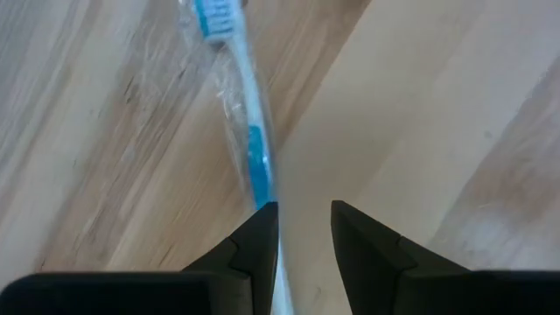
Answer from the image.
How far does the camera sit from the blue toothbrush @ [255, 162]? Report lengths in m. 0.125 m
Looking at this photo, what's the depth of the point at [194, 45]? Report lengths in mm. 117 mm
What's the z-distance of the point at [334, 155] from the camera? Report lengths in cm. 13.0 cm
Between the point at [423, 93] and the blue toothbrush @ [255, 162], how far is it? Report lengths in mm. 82 mm
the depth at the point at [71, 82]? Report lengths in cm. 11.6 cm
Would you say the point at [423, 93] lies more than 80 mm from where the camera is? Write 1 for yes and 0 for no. 1
